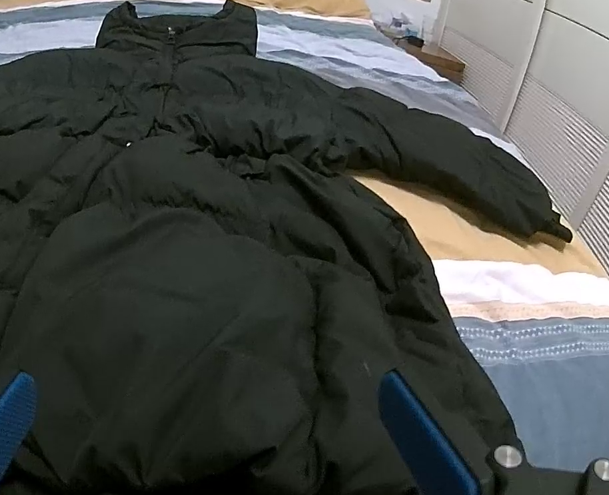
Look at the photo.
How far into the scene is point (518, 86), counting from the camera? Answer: 1.402 metres
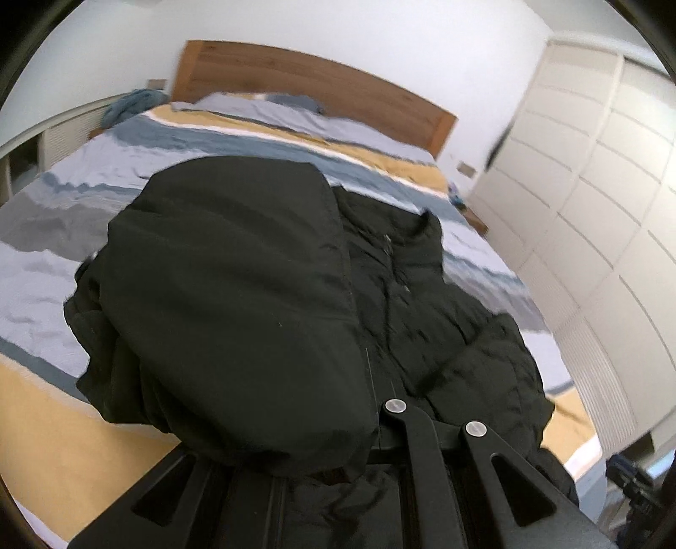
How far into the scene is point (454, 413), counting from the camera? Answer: 0.225 metres
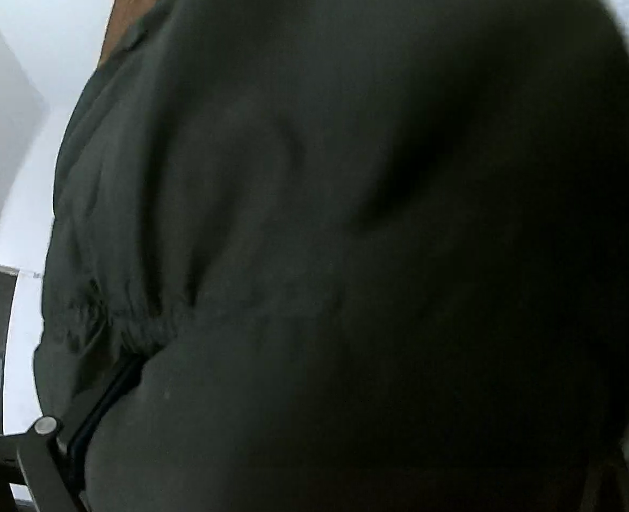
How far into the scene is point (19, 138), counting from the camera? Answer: 1.317 metres
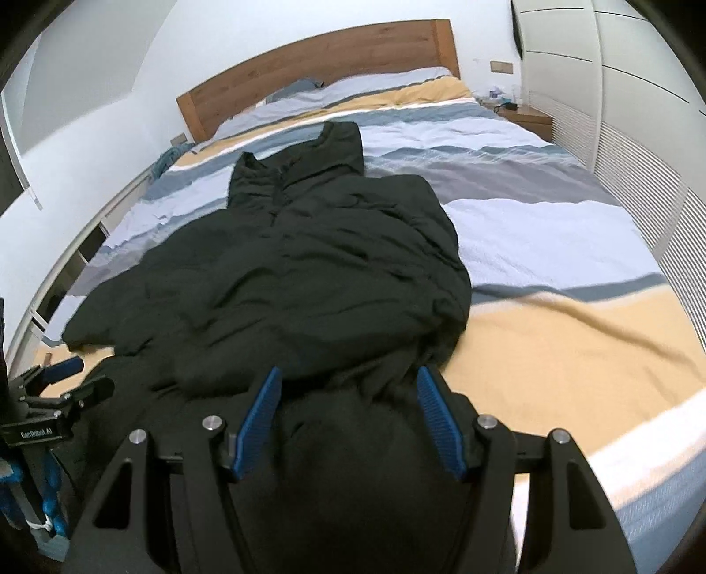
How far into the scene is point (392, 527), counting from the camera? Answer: 0.113 metres
